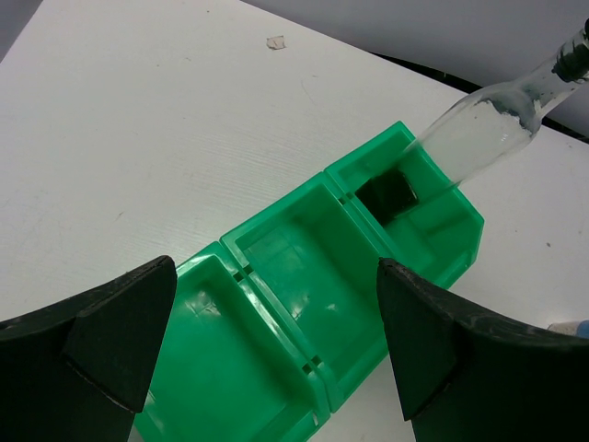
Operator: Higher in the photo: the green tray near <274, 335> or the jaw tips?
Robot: the jaw tips
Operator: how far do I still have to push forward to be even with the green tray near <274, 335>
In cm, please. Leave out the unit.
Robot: 2.9
